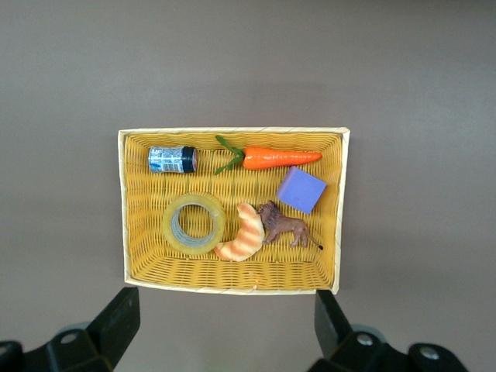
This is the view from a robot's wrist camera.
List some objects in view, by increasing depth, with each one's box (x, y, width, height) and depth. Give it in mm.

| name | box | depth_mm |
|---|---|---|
| purple block | [277, 167, 49, 47] | 509 |
| small bottle | [148, 146, 50, 27] | 522 |
| orange toy carrot | [215, 136, 107, 38] | 532 |
| yellow tape roll | [163, 193, 63, 62] | 545 |
| brown lion figurine | [258, 201, 65, 49] | 548 |
| toy croissant | [214, 203, 51, 59] | 550 |
| yellow wicker basket | [119, 127, 231, 167] | 573 |

